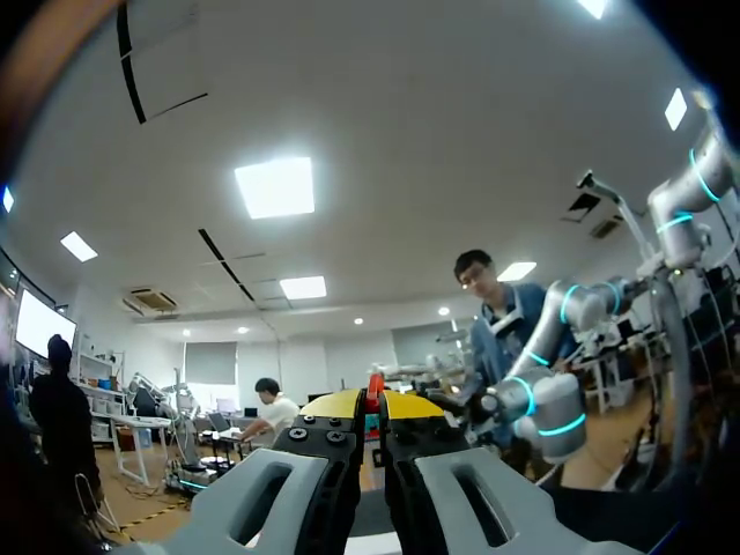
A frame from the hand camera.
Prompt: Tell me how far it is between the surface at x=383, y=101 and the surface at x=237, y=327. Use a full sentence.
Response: The distance of the surface at x=383, y=101 from the surface at x=237, y=327 is about 4.33 metres.

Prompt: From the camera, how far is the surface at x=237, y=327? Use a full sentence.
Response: Along the camera's viewing axis, the surface at x=237, y=327 is 4.05 metres out.

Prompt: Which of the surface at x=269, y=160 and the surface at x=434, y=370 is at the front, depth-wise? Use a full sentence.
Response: The nearer to the camera, of the surface at x=269, y=160 and the surface at x=434, y=370, is the surface at x=269, y=160.

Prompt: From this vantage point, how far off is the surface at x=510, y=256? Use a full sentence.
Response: The distance from the camera to the surface at x=510, y=256 is 3.51 metres.

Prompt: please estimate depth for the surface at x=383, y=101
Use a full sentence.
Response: The range from the camera to the surface at x=383, y=101 is 1.25 metres.

